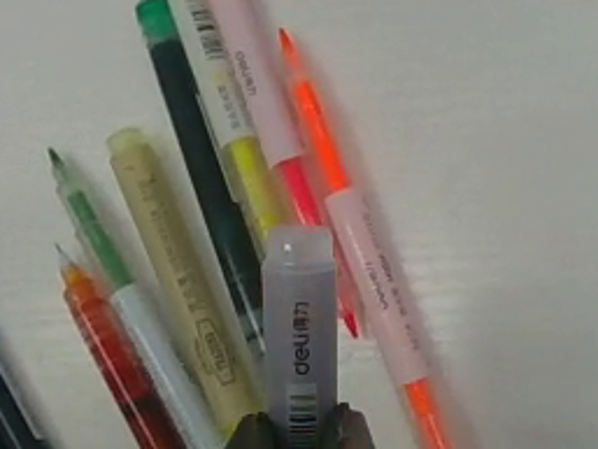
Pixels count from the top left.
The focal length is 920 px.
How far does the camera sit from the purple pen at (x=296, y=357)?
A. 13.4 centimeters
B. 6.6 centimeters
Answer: A
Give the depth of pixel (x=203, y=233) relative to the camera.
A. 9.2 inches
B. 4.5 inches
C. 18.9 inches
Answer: A
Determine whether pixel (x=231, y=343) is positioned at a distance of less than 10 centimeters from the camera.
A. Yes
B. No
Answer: B
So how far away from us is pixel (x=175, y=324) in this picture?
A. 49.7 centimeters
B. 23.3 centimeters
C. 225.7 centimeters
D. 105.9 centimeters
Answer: B
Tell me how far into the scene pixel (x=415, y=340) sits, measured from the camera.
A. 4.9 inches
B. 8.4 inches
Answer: B
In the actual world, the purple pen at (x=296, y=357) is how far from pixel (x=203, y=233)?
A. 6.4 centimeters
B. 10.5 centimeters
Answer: B
